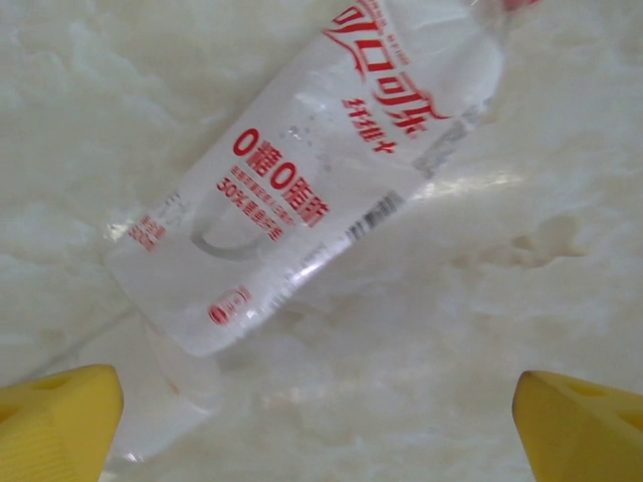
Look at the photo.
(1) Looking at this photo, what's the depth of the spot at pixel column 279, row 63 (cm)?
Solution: Roughly 18.8 cm from the viewpoint.
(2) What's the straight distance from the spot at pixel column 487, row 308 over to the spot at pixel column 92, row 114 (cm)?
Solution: They're about 22.7 cm apart.
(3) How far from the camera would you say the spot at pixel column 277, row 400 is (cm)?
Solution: About 21.8 cm.
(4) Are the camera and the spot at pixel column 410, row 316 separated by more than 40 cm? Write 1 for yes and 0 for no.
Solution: 0
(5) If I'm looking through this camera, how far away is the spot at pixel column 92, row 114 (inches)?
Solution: 7.2 in from the camera.
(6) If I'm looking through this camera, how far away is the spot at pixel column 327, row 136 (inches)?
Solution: The depth is 6.4 in.
